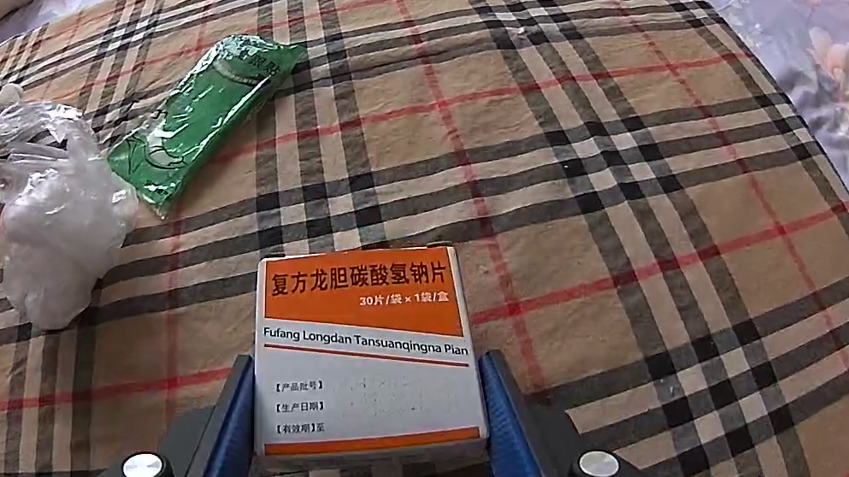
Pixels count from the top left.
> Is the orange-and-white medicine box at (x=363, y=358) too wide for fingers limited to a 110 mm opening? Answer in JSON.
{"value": false}
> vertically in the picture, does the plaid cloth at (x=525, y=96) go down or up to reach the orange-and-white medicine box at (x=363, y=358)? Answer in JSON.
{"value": "down"}
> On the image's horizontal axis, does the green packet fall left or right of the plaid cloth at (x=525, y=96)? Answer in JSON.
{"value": "left"}
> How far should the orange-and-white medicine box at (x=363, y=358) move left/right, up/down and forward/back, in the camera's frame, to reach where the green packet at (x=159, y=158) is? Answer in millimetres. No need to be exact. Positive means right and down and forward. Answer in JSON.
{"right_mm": -81, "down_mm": -56, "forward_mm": 79}
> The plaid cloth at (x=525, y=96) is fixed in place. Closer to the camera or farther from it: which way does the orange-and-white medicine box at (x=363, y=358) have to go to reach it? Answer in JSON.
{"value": "farther"}
